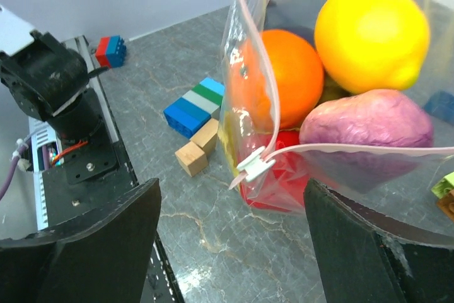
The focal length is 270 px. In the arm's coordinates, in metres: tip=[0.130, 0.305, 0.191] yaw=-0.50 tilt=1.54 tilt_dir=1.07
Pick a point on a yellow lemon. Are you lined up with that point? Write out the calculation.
Yellow lemon: pixel (372, 34)
Where the gripper would land, going straight down: (246, 270)
Offset right in the image ≈ 0.085 m
Offset up in the image ≈ 0.072 m
Image right, in the arm's axes = (cos(yaw), sin(yaw)) = (cos(-0.50), sin(-0.50)) = (0.878, -0.479)
Image up, in the arm's axes = (-sin(yaw), cos(yaw)) = (0.479, 0.878)
Move = offset right × image right + offset up × image up = 0.085 × (0.878, -0.479) + 0.072 × (0.479, 0.878) = (0.109, 0.023) m
Goal = tip + move = (0.130, 0.305) + (0.109, 0.023) = (0.239, 0.328) m
Distance to move = √(0.109² + 0.023²) = 0.111 m
Lined up (within 0.02 m)? 0.111 ≥ 0.02, so no
